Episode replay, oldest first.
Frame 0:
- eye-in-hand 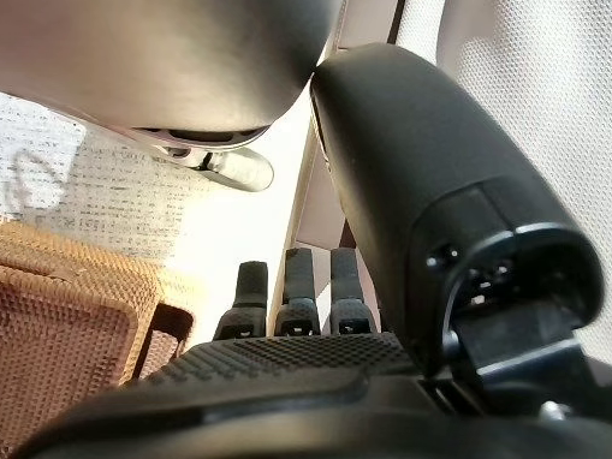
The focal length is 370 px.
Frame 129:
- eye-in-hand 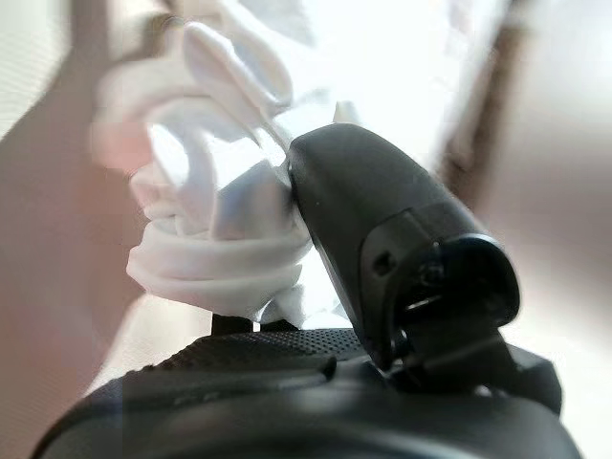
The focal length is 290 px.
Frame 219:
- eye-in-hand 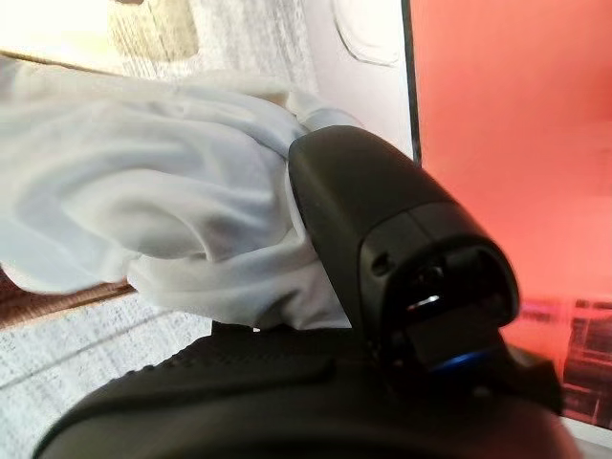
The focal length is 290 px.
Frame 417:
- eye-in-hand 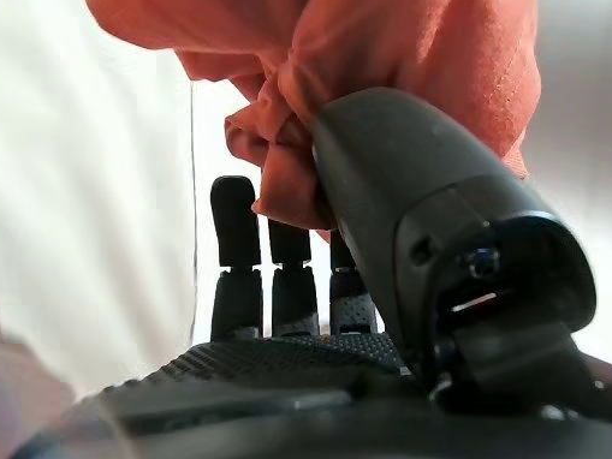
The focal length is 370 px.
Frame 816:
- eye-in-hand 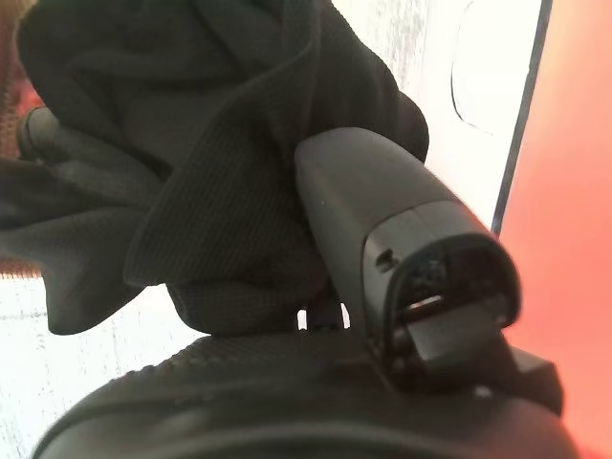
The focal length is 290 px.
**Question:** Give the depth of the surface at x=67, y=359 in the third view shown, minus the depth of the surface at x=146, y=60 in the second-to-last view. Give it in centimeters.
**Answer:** 25.8 cm.

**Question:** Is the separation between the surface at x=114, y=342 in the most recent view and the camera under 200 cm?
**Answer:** Yes.

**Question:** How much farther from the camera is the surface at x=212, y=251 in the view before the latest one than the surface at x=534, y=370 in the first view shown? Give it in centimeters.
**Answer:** 52.8 cm.

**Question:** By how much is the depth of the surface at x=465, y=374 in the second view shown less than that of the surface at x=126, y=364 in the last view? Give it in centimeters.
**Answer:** 73.0 cm.

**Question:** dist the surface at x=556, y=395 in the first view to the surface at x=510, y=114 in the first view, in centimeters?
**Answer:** 26.3 cm.

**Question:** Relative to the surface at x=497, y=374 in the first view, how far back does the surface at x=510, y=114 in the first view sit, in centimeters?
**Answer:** 20.9 cm.

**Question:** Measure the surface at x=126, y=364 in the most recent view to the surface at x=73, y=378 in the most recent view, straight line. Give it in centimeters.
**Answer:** 11.5 cm.

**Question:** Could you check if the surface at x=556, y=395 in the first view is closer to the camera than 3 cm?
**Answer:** No.

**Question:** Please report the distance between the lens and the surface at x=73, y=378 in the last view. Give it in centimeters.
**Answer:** 71.5 cm.

